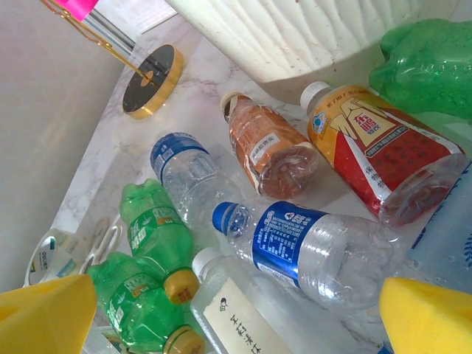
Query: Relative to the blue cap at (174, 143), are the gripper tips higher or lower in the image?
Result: In the image, the gripper tips appear lower than the blue cap at (174, 143).
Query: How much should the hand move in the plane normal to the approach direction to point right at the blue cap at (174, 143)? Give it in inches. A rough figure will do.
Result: Aligning the claw with the blue cap at (174, 143) in gripper coordinates takes 3 inches left and 1 inch down.
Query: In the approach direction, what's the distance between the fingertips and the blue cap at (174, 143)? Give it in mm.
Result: That'd be 235 millimetres.
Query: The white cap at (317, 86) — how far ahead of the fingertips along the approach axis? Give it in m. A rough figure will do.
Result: 0.18 metres in the pointing direction.
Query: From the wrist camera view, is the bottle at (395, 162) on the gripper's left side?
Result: no
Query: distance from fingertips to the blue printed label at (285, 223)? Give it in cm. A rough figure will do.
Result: 11 centimetres in a straight line.
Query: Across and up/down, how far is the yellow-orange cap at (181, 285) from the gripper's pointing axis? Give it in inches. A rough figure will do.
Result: It's 2 inches left and 5 inches down in the gripper's frame.
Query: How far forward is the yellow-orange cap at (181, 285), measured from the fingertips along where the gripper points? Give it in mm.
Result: Looks like 123 millimetres.
